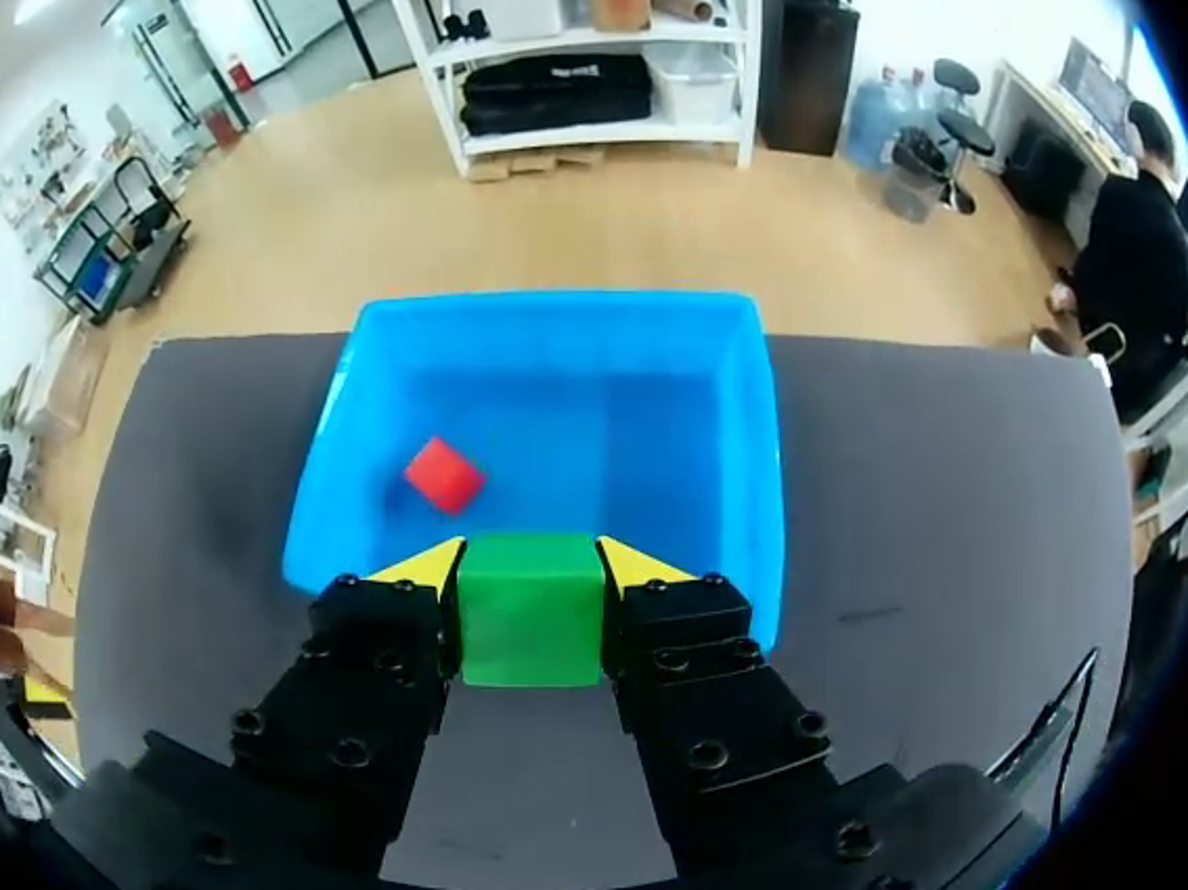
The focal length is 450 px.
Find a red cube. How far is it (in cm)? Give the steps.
Position in the image: (441, 474)
Opposite edges: (417, 454), (470, 499)
Span in pixels = sqrt((470 - 417)^2 + (499 - 454)^2) = 70 px
Physical span: about 3.9 cm
Distance from the camera = focal length * physical span / span in pixels = 450 * 3.9 / 70 = 25.1 cm
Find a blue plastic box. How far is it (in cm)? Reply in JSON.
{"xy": [614, 411], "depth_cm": 26.4}
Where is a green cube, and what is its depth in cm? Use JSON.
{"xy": [531, 587], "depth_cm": 8.9}
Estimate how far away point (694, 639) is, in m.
0.07
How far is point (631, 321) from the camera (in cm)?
22.9
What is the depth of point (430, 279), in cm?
138.6
